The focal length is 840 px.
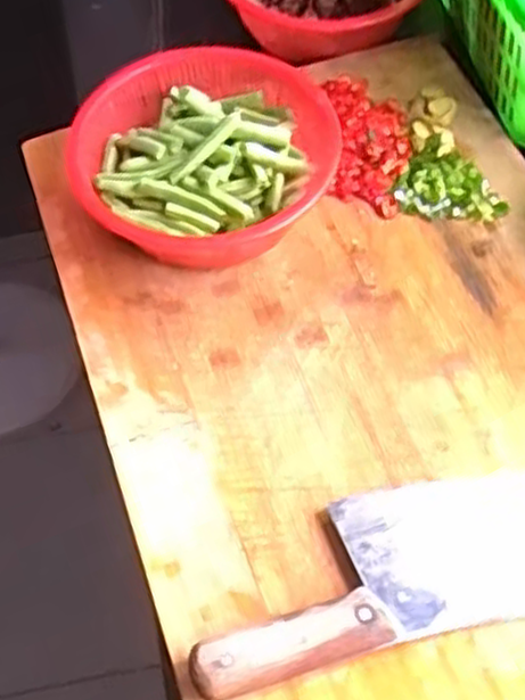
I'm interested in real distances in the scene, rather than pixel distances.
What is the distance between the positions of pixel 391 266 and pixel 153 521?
0.232 m

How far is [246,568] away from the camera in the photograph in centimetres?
45.3

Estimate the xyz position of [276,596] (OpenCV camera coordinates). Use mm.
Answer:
(7, 134, 446)

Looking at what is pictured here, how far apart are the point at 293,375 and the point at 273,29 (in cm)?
30.4

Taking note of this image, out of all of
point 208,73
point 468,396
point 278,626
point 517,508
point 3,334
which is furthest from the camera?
point 3,334

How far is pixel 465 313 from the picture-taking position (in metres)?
0.543

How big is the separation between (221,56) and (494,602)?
1.302 ft

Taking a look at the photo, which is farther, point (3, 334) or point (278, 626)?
point (3, 334)

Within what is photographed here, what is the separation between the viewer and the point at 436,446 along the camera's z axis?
49.1 cm

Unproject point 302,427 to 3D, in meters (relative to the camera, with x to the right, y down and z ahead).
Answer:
(0.024, 0.046, 0.496)

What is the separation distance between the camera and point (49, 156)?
2.031 ft

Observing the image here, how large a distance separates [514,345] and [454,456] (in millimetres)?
90

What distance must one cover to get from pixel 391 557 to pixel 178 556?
0.116 m

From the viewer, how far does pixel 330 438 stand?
492 millimetres

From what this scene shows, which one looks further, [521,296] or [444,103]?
[444,103]

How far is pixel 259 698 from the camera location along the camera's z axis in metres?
0.417

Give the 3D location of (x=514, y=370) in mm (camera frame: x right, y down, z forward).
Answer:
(155, 13, 520)

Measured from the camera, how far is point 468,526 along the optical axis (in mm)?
456

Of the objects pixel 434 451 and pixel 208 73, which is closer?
pixel 434 451

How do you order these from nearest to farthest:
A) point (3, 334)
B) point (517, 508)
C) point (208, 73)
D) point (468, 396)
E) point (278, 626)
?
point (278, 626) < point (517, 508) < point (468, 396) < point (208, 73) < point (3, 334)

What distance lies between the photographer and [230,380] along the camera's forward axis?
1.692ft

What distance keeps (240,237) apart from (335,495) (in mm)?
166

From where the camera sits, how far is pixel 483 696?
0.415 meters
